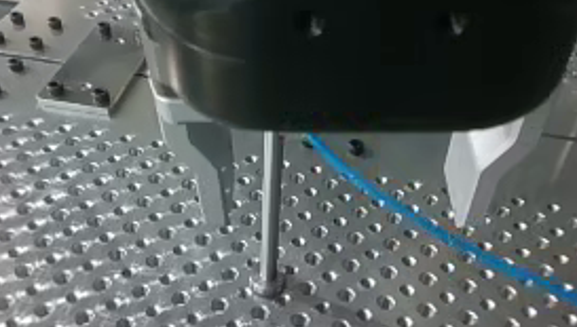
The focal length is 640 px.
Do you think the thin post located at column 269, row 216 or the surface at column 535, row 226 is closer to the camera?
Should be the thin post located at column 269, row 216.
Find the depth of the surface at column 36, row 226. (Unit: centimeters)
Approximately 34.9 centimeters.
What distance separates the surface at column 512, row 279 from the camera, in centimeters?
The surface at column 512, row 279 sits about 33.3 centimeters away.
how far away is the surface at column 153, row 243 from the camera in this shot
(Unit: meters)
Roughly 0.341 meters.
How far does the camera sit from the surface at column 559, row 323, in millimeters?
Roughly 314 millimeters.
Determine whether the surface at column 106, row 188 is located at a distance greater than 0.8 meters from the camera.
no
